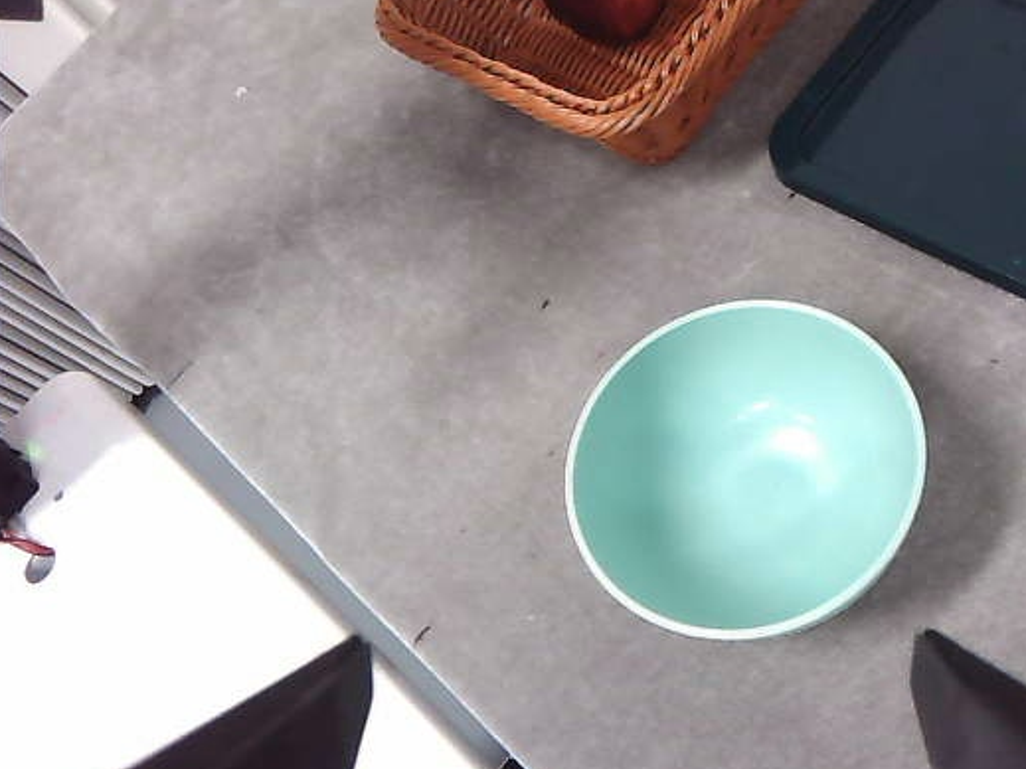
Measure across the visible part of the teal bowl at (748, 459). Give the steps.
True size ≈ 11.9 cm
Edges: (566, 469), (924, 469)
Size in the image = 924 - 566 = 358 px
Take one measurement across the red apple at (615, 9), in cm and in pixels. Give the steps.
True size ≈ 5.4 cm
Edges: (550, 9), (661, 9)
Size in the image = 661 - 550 = 111 px
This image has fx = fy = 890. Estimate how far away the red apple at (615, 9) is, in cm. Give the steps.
Depth = focal length * true size / size in the image = 890 * 5.4 / 111 = 43.3 cm
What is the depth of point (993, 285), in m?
0.347
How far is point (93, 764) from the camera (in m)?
0.399
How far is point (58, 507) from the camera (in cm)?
47.1
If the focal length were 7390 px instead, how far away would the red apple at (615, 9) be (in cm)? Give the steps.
Depth = focal length * true size / size in the image = 7390 * 5.4 / 111 = 359.5 cm
